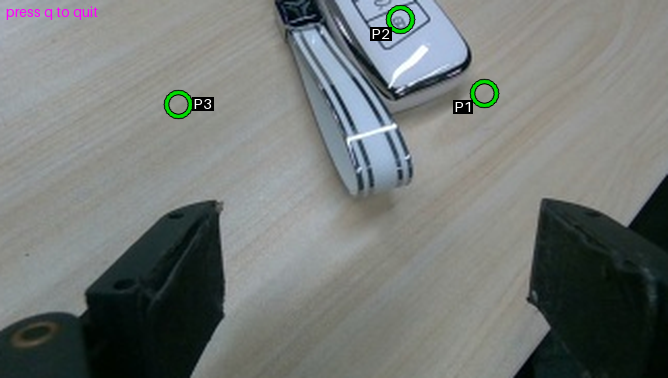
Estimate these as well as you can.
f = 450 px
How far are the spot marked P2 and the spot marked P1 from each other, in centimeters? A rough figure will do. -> 4 cm.
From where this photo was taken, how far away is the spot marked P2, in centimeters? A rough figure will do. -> 16 cm.
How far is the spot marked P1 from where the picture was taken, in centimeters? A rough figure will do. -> 17 cm.
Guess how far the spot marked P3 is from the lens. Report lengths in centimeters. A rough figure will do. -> 15 cm.
